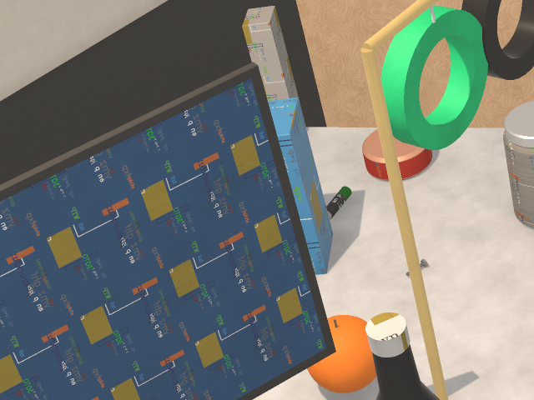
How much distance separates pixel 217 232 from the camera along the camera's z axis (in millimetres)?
1107

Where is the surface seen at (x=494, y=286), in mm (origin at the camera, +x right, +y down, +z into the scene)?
(247, 94, 1399)

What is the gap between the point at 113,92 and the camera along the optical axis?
12.923 ft

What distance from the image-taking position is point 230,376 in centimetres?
118.6

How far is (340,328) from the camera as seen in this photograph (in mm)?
1289

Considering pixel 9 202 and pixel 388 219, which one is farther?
pixel 388 219

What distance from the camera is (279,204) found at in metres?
1.127

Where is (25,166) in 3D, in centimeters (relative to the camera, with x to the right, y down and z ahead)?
(-69.6, -9.7, 370.8)

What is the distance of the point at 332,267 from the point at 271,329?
31.5 cm

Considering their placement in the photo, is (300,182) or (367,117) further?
(367,117)

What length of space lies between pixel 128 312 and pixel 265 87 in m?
0.627

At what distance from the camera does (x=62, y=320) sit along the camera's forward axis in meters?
1.068

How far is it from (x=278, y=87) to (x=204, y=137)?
614 mm

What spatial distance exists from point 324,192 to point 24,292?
640 millimetres

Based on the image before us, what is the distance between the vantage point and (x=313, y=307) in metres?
1.199

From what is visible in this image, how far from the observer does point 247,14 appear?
5.367 feet

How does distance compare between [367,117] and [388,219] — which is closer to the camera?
[388,219]
